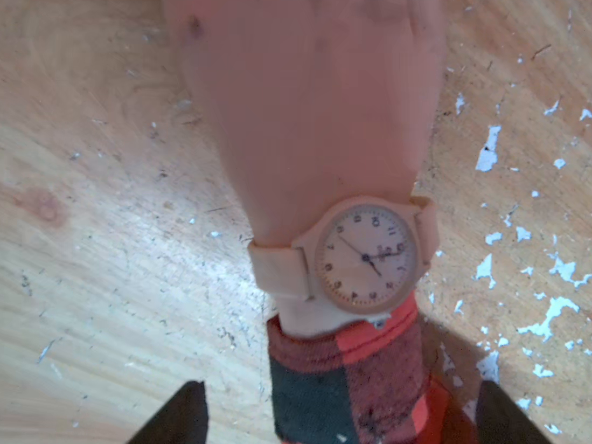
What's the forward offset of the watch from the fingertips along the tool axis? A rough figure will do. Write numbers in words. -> Two centimetres
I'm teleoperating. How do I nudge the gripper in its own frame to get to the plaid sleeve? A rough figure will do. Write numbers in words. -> Right: one centimetre / down: four centimetres / forward: one centimetre
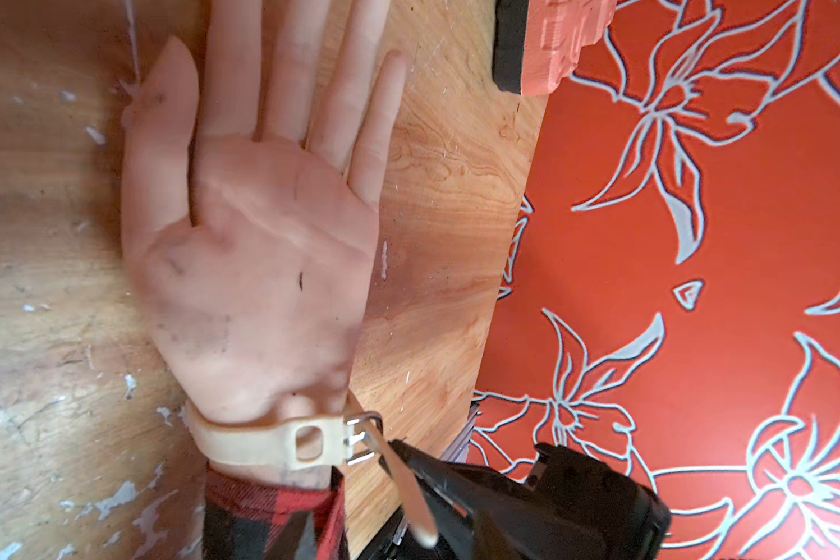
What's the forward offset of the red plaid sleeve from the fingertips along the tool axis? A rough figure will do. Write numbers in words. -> Three centimetres
